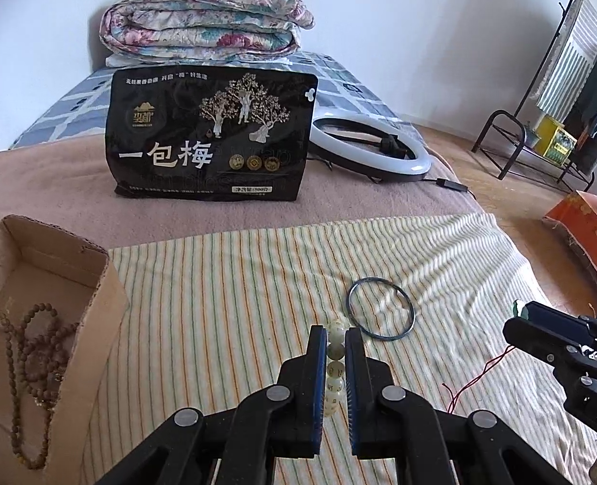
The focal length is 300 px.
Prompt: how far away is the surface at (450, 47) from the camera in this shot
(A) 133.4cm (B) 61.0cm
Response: A

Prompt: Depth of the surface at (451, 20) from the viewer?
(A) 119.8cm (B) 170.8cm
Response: A

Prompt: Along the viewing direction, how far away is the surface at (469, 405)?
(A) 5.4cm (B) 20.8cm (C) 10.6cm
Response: B

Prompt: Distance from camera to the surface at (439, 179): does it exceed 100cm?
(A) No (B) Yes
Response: A

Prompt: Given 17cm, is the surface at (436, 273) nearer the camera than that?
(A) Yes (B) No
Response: B

